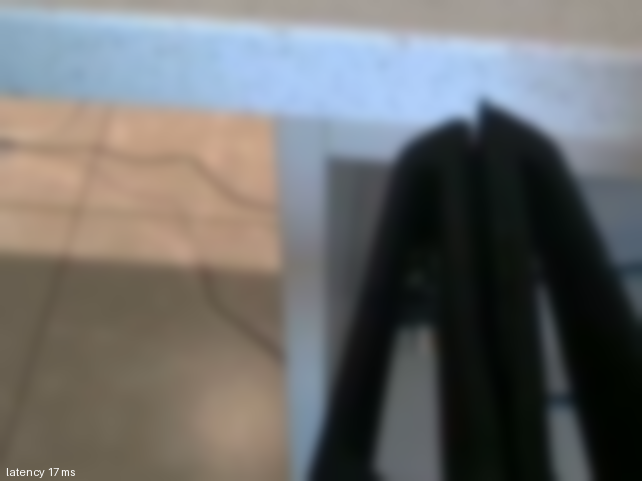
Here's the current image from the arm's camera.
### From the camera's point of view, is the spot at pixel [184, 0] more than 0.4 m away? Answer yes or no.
No

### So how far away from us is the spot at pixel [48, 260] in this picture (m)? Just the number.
1.32

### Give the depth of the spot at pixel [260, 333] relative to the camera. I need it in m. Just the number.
1.27

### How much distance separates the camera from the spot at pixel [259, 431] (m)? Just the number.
1.19

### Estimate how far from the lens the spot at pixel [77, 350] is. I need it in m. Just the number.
1.25

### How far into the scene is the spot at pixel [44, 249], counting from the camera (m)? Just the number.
1.33

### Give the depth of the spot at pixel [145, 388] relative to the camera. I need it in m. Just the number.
1.22

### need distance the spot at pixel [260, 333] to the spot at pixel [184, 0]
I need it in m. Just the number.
0.97

